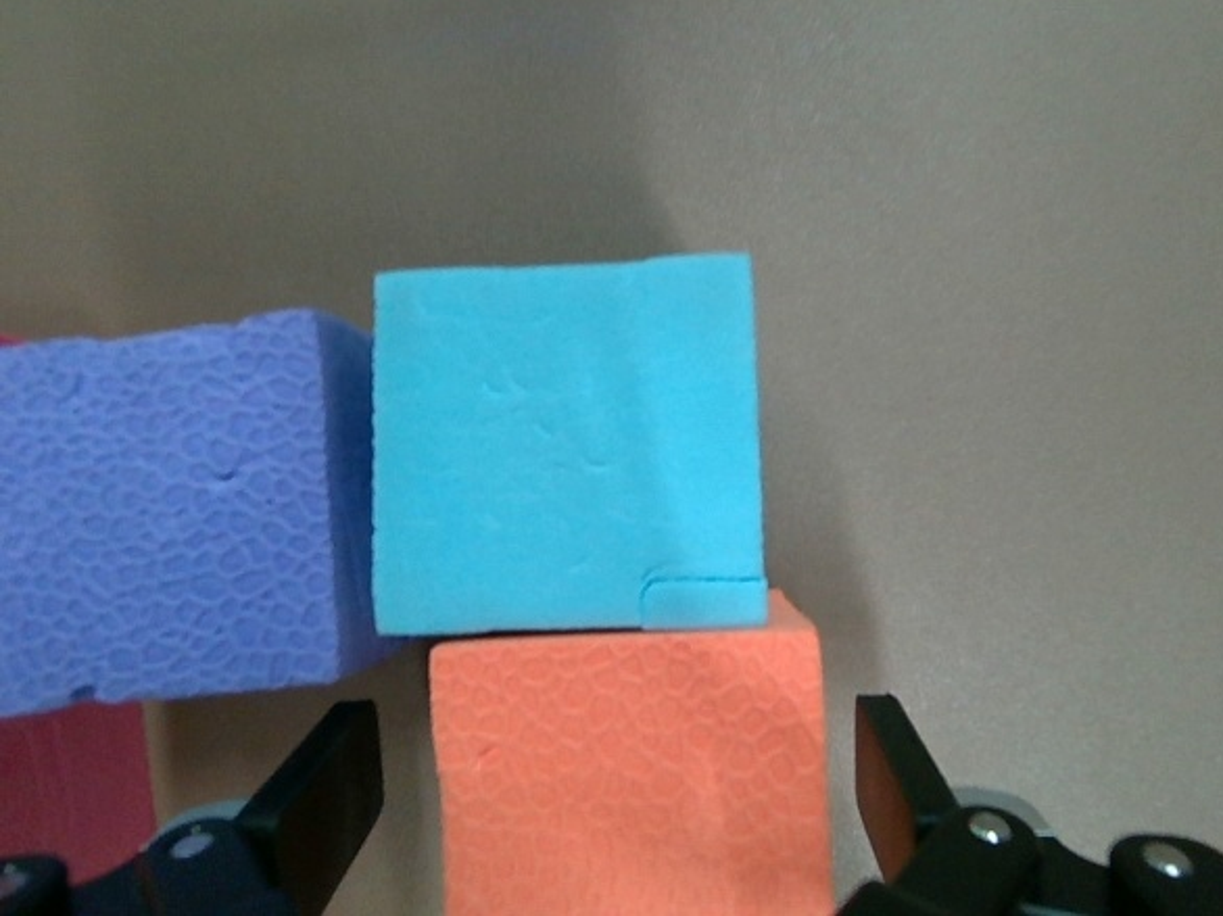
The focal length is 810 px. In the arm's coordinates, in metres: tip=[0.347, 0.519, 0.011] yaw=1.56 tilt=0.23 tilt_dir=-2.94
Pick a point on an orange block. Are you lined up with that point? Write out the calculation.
Orange block: pixel (637, 770)
Spot straight below the gripper: (619, 712)
Error right in the picture ≈ 0.007 m
Error up in the picture ≈ 0.003 m
Picture right, in the arm's axes = (cos(yaw), sin(yaw)) = (cos(1.56), sin(1.56)) = (0.011, 1.000)
Picture up, in the arm's axes = (-sin(yaw), cos(yaw)) = (-1.000, 0.011)
Move = error right × picture right + error up × picture up = 0.007 × (0.011, 1.000) + 0.003 × (-1.000, 0.011) = (-0.003, 0.007) m
New position = tip + move = (0.347, 0.519) + (-0.003, 0.007) = (0.344, 0.526) m
Length of the move = √((-0.003)² + 0.007²) = 0.008 m
Lined up (within 0.02 m)? 0.008 < 0.02, so yes
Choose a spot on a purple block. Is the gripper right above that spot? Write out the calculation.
Purple block: pixel (188, 468)
Spot straight below the gripper: (619, 712)
Error right in the picture ≈ -0.065 m
Error up in the picture ≈ 0.048 m
Picture right, in the arm's axes = (cos(yaw), sin(yaw)) = (cos(1.56), sin(1.56)) = (0.011, 1.000)
Picture up, in the arm's axes = (-sin(yaw), cos(yaw)) = (-1.000, 0.011)
Move = error right × picture right + error up × picture up = -0.065 × (0.011, 1.000) + 0.048 × (-1.000, 0.011) = (-0.049, -0.064) m
New position = tip + move = (0.347, 0.519) + (-0.049, -0.064) = (0.298, 0.455) m
Length of the move = √((-0.049)² + (-0.064)²) = 0.081 m
Lined up (within 0.02 m)? 0.081 ≥ 0.02, so no
